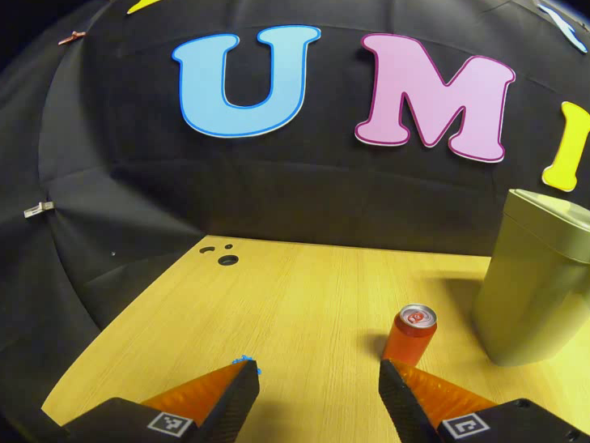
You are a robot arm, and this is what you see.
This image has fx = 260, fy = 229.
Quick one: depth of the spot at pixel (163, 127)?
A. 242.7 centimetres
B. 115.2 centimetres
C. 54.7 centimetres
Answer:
C. 54.7 centimetres
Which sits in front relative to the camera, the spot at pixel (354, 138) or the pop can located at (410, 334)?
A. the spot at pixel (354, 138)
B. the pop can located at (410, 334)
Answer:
B. the pop can located at (410, 334)
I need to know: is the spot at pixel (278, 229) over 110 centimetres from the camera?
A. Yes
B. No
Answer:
B. No
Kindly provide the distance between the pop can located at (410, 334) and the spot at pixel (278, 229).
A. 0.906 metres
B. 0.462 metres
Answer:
B. 0.462 metres
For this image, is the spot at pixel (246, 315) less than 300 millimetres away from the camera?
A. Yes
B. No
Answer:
B. No
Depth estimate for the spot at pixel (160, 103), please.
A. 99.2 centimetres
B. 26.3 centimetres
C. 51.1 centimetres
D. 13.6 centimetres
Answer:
C. 51.1 centimetres
